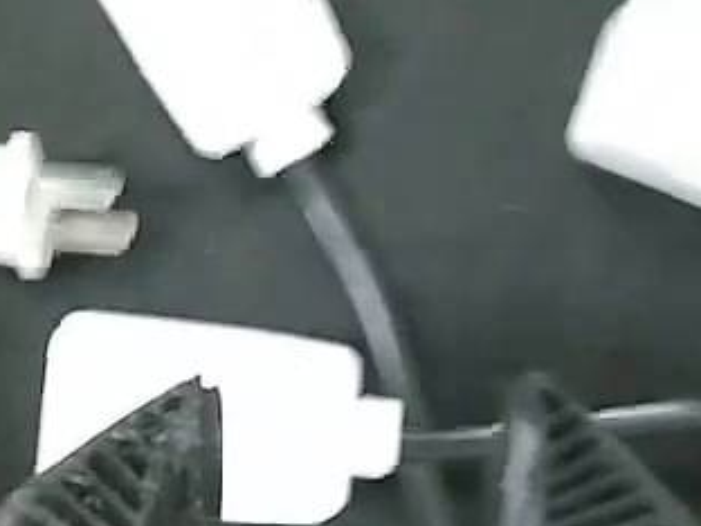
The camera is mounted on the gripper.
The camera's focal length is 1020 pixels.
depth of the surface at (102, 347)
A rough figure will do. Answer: 6 inches
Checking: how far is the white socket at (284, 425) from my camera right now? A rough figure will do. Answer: 6 inches
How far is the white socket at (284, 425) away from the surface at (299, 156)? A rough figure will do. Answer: 2 inches
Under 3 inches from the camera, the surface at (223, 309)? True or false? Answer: False
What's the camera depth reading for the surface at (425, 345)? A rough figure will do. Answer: 7 inches
